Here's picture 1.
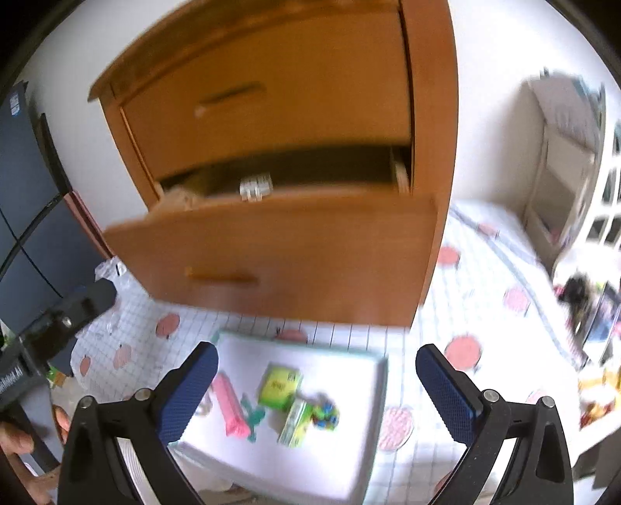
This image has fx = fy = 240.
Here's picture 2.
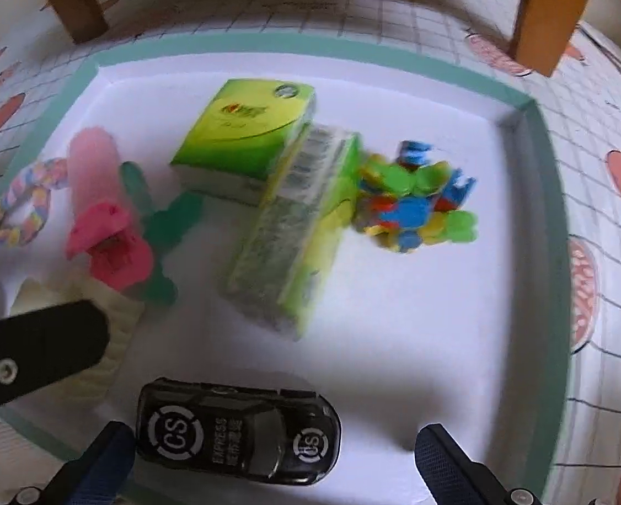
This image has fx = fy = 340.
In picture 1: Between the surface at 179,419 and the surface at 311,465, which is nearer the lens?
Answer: Pretty sure it's the surface at 179,419.
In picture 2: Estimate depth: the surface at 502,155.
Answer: Around 14.0 centimeters.
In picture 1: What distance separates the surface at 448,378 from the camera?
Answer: Roughly 7.3 centimeters.
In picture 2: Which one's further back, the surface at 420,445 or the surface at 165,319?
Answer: Probably the surface at 165,319.
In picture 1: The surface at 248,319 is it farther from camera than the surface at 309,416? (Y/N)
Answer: Y.
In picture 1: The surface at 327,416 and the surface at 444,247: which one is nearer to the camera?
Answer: The nearer one is the surface at 327,416.
